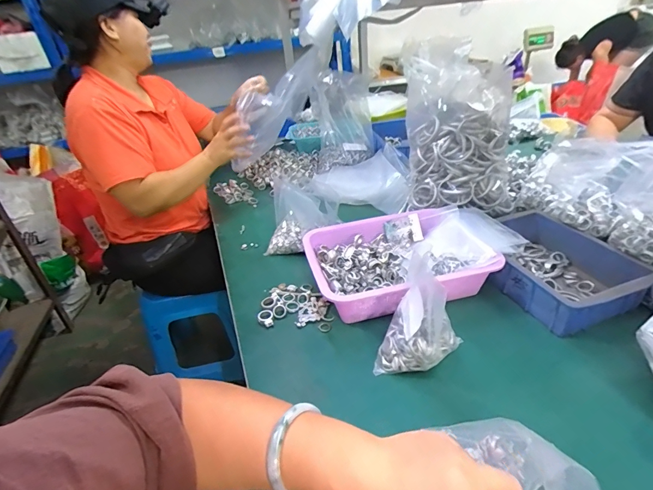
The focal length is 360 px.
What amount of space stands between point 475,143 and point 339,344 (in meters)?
0.48

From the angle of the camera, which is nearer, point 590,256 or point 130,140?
point 590,256

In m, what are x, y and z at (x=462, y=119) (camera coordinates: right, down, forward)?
(0.265, -0.244, 0.703)

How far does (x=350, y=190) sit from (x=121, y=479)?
2.712ft

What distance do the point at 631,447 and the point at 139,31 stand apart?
1.12m

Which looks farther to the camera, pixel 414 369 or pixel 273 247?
pixel 273 247

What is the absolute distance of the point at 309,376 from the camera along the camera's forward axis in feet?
1.69

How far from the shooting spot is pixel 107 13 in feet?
2.56

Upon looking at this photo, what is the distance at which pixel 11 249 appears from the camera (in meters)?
1.36

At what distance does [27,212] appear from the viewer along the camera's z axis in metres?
1.37

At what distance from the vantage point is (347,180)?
1046 mm

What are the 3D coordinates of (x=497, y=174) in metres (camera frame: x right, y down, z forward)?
(0.355, -0.145, 0.747)

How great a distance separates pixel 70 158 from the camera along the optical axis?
6.809ft

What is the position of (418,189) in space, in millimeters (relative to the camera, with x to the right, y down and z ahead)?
(205, -124, 808)

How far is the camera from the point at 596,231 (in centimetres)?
62.7

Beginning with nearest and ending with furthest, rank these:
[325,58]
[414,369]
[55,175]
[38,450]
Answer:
[38,450] → [414,369] → [325,58] → [55,175]

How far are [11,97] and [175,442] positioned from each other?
8.032 feet

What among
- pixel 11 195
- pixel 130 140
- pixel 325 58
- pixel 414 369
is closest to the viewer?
pixel 414 369

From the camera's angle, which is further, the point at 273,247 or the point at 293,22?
the point at 293,22

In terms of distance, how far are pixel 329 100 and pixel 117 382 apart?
108.7 cm

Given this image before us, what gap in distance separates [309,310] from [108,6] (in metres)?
0.76

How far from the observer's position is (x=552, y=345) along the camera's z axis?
1.716ft

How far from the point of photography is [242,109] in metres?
0.89
